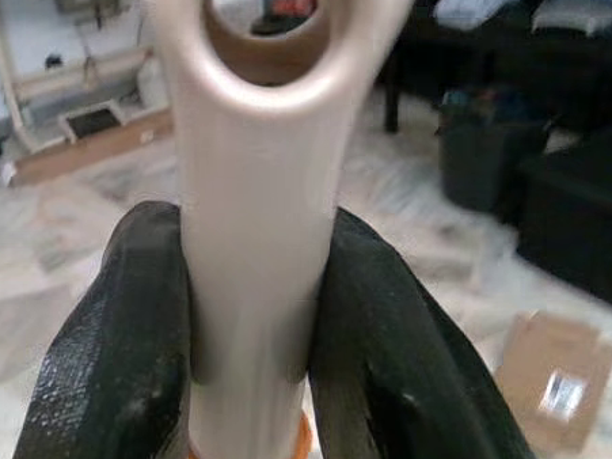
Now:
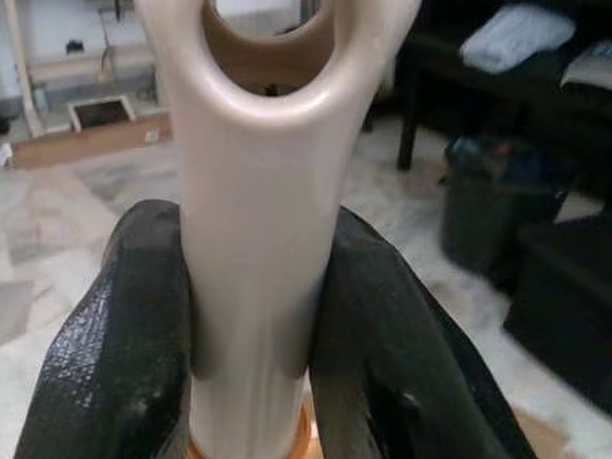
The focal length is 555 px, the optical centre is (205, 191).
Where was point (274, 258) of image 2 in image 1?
moved
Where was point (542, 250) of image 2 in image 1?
[545, 176]
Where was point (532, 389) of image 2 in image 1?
[553, 299]
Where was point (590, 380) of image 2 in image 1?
[604, 284]
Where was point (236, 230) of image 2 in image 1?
moved
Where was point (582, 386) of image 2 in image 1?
[598, 290]
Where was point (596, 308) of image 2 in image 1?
[601, 218]
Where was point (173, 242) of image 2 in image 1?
on the gripper
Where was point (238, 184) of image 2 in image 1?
moved
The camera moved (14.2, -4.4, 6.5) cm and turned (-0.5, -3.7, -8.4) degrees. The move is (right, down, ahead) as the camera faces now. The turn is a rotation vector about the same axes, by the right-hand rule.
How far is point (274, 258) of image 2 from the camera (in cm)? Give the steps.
Same point in image 1: it moved, so can't triangulate
Estimated depth: about 6.9 cm
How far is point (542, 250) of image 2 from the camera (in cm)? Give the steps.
Same point in image 1: (545, 176)
Lens distortion: small
Without the rotation = (545, 176) rotated by (0.5, 3.7, 8.4) degrees = (595, 225)
Disparity in x = 595 - 542 = 53 px
Pixels from centre = 595 - 205 = 390 px
Depth = (focal length * move right - pixels from centre * move ahead) / disparity = (555 * 14.2 - 390 * 6.5) / 53 = (7881 - 2535) / 53 = 5346 / 53 = 100.9 cm
